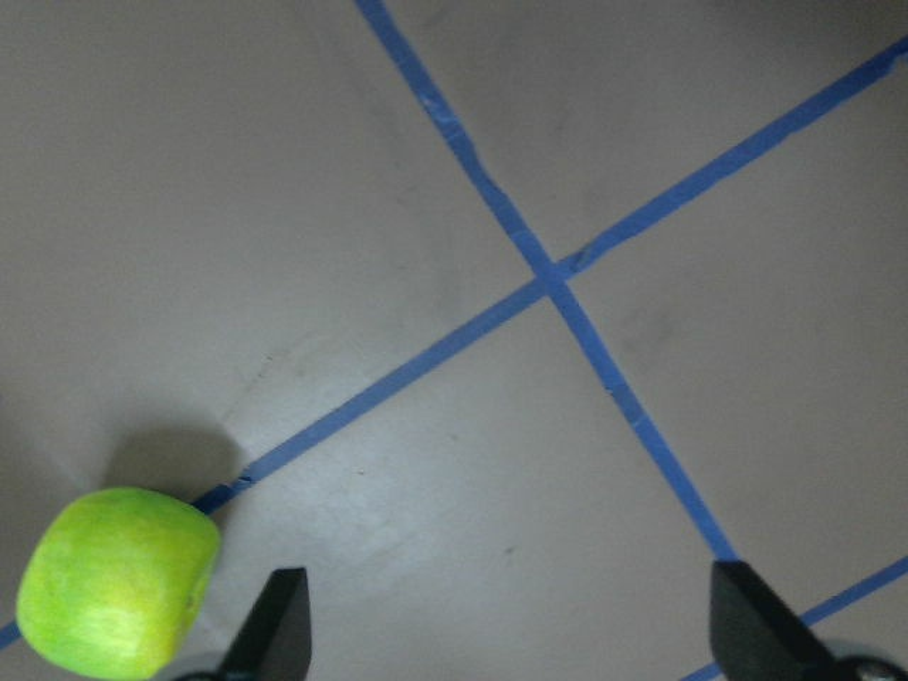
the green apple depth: 275 millimetres
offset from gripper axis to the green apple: 155 millimetres to the left and 56 millimetres down
